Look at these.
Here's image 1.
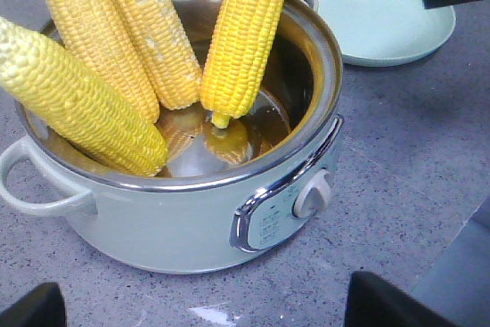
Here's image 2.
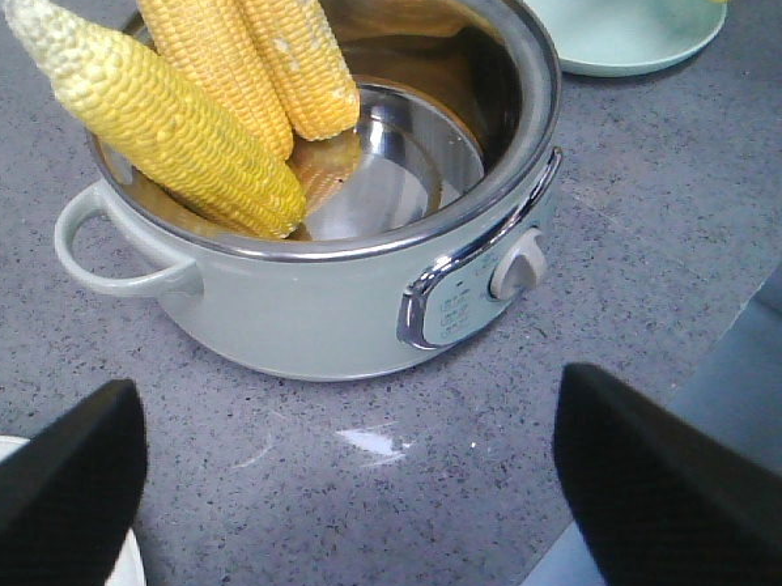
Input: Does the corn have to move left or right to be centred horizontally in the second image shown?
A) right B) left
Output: A)
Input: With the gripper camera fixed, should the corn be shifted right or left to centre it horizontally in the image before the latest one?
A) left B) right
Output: B)
